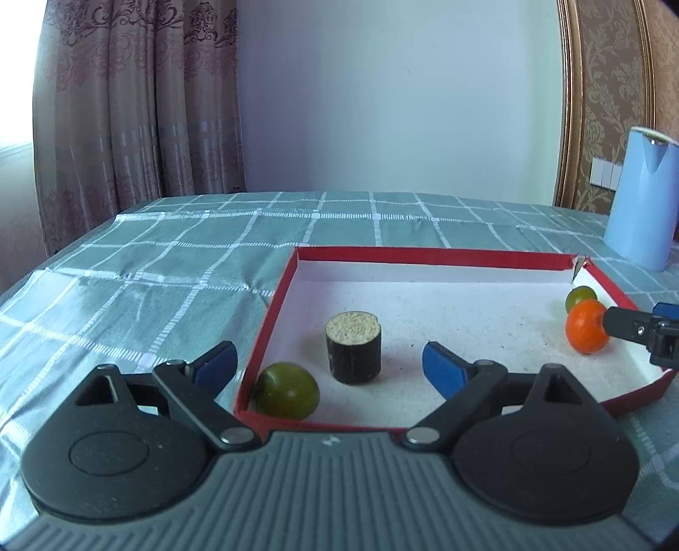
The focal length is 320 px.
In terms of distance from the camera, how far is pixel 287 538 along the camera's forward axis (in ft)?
0.114

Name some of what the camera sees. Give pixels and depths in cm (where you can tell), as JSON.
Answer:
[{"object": "teal checked tablecloth", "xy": [169, 254], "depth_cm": 36.1}, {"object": "green fruit", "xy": [287, 390], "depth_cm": 15.0}, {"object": "tall blue kettle", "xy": [642, 198]}, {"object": "shallow red-rimmed tray", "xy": [439, 318], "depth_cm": 24.5}]

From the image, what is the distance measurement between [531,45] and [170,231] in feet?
3.891

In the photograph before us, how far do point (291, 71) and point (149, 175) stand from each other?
2.138 feet

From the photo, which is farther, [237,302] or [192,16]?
[192,16]

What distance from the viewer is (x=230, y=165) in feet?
4.033

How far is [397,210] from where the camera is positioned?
19.87 inches

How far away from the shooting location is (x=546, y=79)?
740mm

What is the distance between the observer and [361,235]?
0.407 m

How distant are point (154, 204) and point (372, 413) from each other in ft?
2.048

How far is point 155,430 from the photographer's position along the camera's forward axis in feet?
0.184

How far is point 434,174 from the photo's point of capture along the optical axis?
1.051 meters

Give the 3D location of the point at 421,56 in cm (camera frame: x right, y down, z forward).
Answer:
(30.7, -72.7, 87.3)

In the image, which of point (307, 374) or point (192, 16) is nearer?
point (307, 374)

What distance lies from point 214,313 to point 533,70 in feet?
3.816

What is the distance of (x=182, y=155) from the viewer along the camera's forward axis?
2.937ft

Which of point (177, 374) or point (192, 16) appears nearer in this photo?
point (177, 374)

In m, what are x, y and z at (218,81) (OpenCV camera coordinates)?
(-0.444, -0.739, 1.031)
